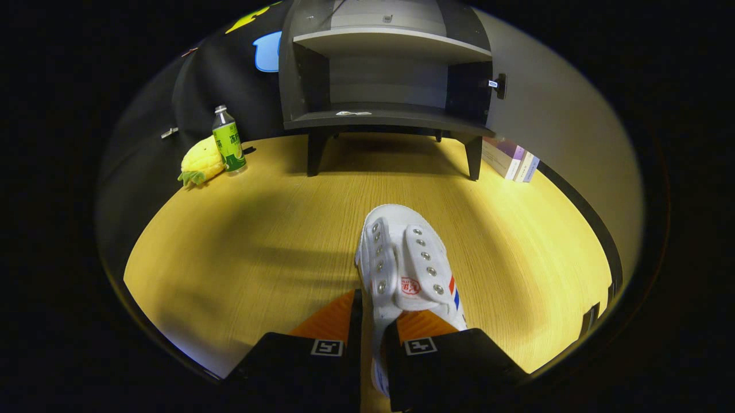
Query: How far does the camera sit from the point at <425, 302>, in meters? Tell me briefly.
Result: The point at <425, 302> is at a depth of 0.106 m.
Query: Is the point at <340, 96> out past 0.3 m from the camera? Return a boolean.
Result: True
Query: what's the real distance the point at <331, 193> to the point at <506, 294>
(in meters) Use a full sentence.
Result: The segment joining the point at <331, 193> and the point at <506, 294> has a length of 0.293 m.
